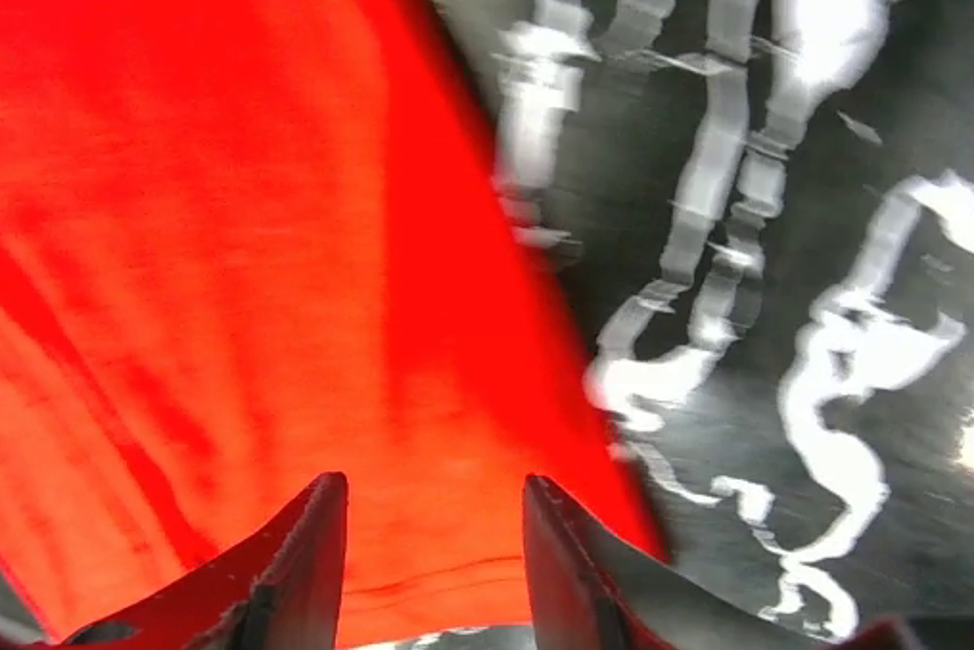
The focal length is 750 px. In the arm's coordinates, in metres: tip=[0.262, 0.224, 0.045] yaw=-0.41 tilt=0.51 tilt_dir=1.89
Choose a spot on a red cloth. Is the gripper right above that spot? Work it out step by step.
Red cloth: pixel (171, 257)
Where the gripper would land: (487, 404)
Error right in the image ≈ -0.083 m
Error up in the image ≈ 0.027 m
Image right, in the arm's axes = (cos(yaw), sin(yaw)) = (cos(-0.41), sin(-0.41)) = (0.917, -0.399)
Image up, in the arm's axes = (-sin(yaw), cos(yaw)) = (0.399, 0.917)
Move = error right × image right + error up × image up = -0.083 × (0.917, -0.399) + 0.027 × (0.399, 0.917) = (-0.065, 0.058) m
Target = tip + move = (0.262, 0.224) + (-0.065, 0.058) = (0.197, 0.282) m
Length of the move = √((-0.065)² + 0.058²) = 0.087 m
Lined up (within 0.02 m)? 0.087 ≥ 0.02, so no
